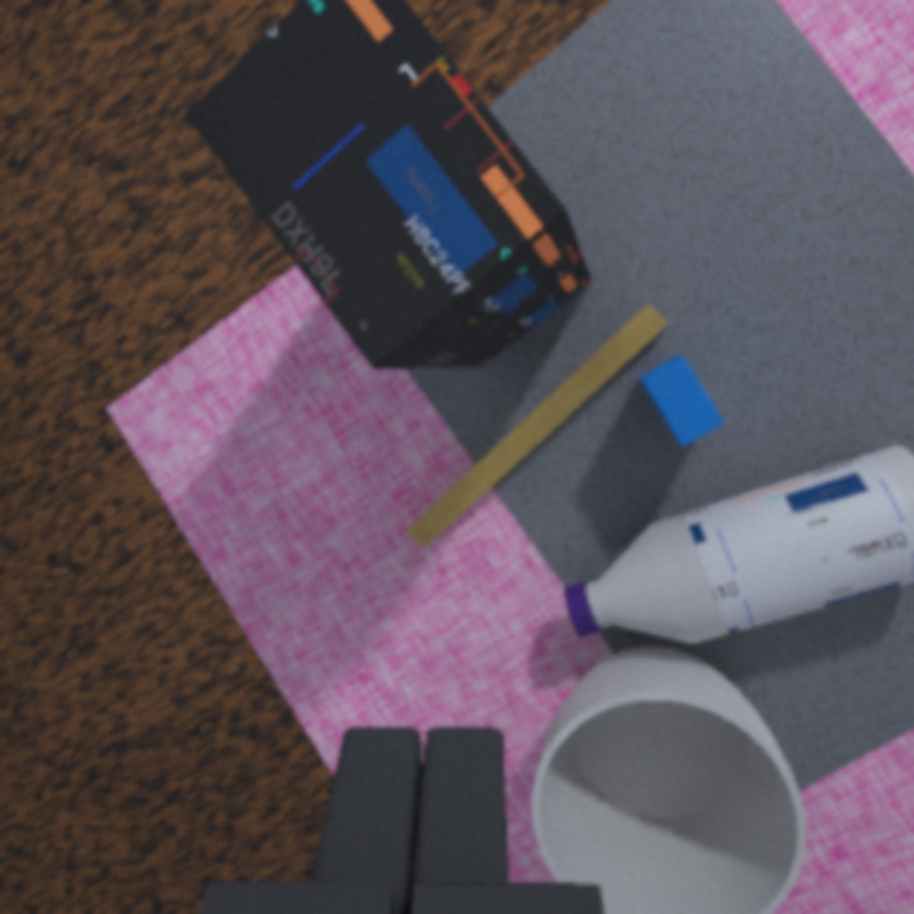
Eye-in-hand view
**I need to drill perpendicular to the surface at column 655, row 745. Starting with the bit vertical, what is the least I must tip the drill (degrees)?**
0°

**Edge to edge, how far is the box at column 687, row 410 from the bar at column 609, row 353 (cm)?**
1 cm

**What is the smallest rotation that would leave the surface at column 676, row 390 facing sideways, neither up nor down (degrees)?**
90°

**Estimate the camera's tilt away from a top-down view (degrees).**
14°

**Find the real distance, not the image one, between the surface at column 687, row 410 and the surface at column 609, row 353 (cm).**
8 cm

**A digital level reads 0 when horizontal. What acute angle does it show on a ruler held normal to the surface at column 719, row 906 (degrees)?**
2°

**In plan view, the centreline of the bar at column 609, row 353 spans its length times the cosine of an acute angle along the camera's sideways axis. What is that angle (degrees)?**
44°

